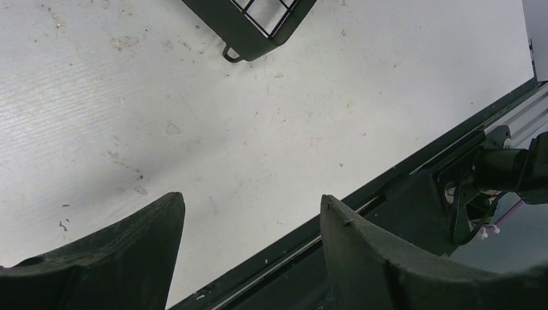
Are the camera and point (527, 144) less than 40 centimeters apart? (yes/no) No
Depth of point (516, 93) from the viewer? Tell me briefly. Roughly 58.5 centimeters.
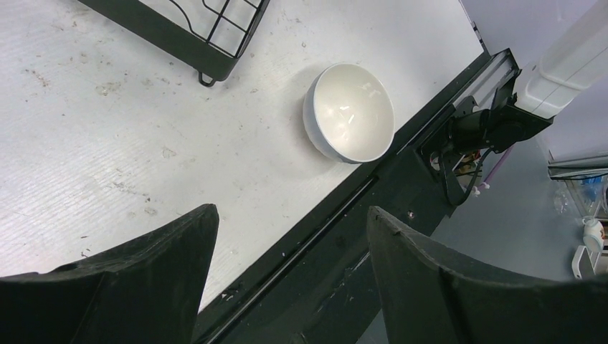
Are the camera and point (141, 175) less than 10 centimeters apart? (yes/no) No
Depth of point (513, 13) from the viewer? Tell me briefly. Roughly 62.8 centimeters.
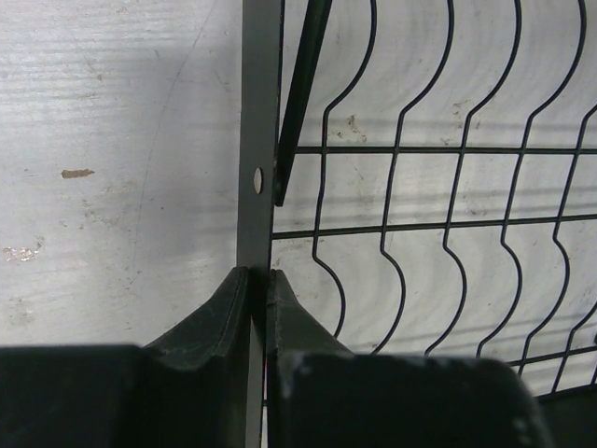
Are the camera and point (423, 236) less than 60 centimeters apart? (yes/no) Yes
Depth of point (499, 279) from the viewer? Tell me briefly. Roughly 25.7 centimeters.
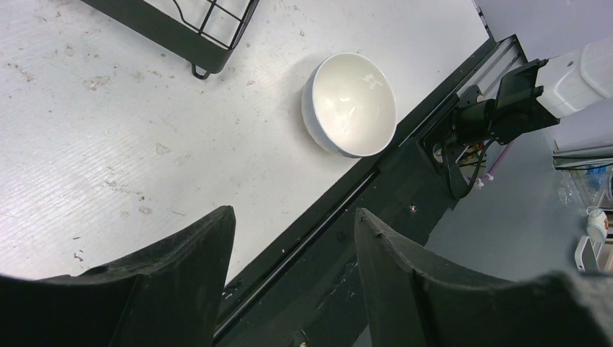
Are the camera and point (283, 262) less than 16 centimeters apart? (yes/no) No
Depth of point (136, 136) from the viewer? Tell me briefly. Roughly 29.1 centimeters.
